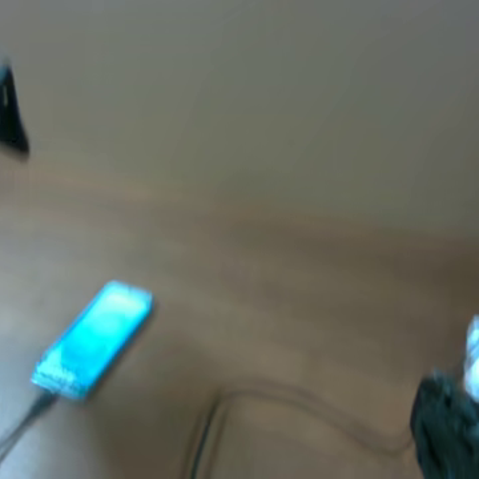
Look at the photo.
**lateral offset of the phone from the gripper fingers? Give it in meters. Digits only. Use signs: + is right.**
-0.135

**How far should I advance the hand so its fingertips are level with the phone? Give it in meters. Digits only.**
0.295

